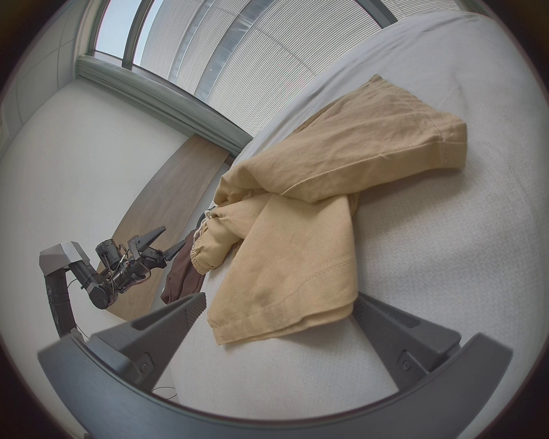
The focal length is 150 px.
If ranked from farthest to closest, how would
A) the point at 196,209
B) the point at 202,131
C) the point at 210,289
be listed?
the point at 202,131, the point at 196,209, the point at 210,289

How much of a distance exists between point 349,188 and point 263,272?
0.318ft

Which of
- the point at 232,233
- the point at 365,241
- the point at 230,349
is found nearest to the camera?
the point at 365,241

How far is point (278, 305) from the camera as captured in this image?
10.5 cm

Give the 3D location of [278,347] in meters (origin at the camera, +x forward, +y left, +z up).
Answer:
(0.095, -0.004, -0.101)

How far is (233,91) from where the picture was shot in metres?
0.922

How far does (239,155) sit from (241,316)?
1250 millimetres

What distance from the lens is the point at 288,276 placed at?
10.9cm

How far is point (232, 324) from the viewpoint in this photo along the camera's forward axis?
0.441ft

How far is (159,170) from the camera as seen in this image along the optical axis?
0.894 m

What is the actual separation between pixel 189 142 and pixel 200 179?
397 mm

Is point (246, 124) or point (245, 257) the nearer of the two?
point (245, 257)

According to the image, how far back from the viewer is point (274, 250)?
12.7 cm

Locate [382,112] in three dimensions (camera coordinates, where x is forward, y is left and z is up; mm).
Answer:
(109, -110, 109)

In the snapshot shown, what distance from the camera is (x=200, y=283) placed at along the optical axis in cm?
34.6

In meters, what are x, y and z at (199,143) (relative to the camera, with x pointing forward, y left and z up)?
(1.164, 0.667, 0.679)

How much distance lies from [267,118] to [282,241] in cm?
127.8

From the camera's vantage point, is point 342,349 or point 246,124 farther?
point 246,124

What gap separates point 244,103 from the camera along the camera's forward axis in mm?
998

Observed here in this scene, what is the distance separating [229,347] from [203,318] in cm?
12.9

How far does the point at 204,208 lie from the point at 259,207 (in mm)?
998

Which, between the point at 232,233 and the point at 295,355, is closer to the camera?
the point at 295,355

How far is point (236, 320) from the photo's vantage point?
0.436 feet
